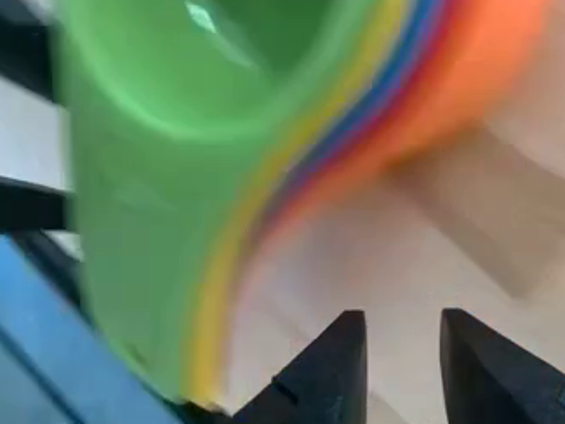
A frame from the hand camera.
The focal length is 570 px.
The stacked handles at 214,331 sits 39 millimetres from the gripper's fingertips.
